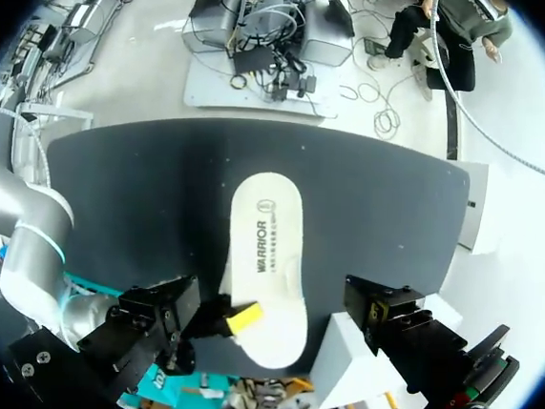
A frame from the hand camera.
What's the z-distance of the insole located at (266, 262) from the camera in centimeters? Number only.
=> 18.7
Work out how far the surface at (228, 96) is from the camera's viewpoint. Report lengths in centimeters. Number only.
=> 87.6
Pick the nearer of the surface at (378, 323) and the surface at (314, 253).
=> surface at (378, 323)
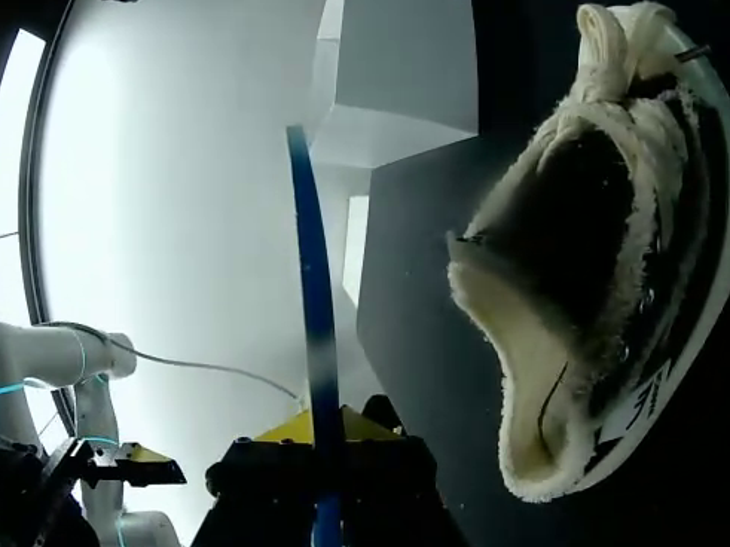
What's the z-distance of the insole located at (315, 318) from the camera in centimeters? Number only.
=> 9.2
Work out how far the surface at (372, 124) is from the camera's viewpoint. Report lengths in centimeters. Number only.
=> 29.1
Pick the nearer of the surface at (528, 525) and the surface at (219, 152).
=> surface at (528, 525)
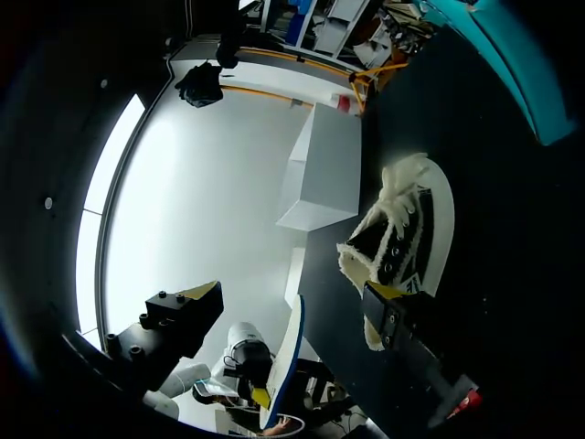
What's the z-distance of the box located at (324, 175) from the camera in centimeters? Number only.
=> 41.6
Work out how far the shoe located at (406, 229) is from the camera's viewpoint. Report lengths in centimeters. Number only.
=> 17.8
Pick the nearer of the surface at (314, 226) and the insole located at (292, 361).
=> insole located at (292, 361)
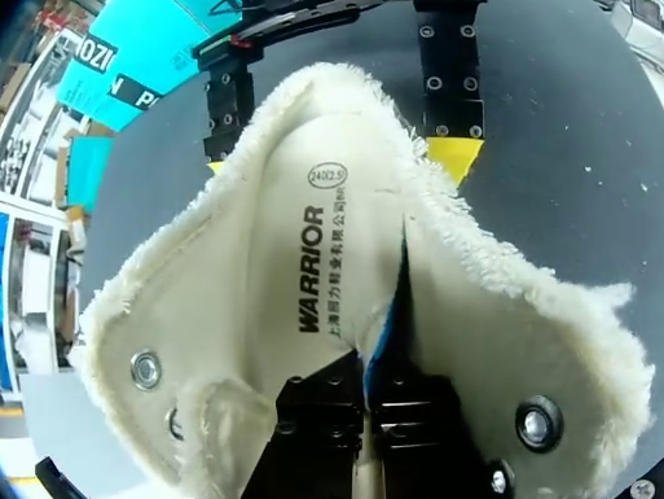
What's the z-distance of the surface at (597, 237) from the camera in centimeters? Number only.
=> 8.4
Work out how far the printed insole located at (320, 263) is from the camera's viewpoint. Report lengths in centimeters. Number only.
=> 10.7
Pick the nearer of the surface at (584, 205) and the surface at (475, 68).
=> surface at (475, 68)
